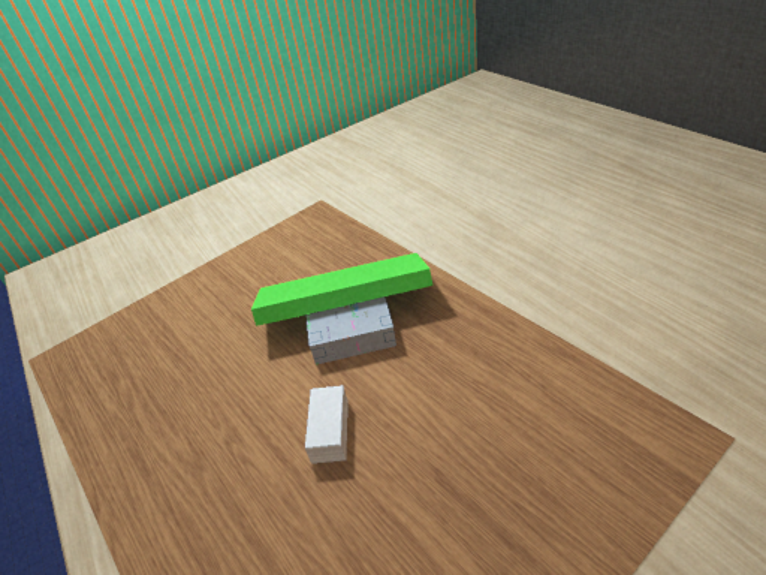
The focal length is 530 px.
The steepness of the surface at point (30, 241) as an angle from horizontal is 90°.
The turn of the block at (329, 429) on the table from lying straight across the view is 89°.
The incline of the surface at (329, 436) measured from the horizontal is 0°.
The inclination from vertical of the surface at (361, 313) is 90°.
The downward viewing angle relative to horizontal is 41°.
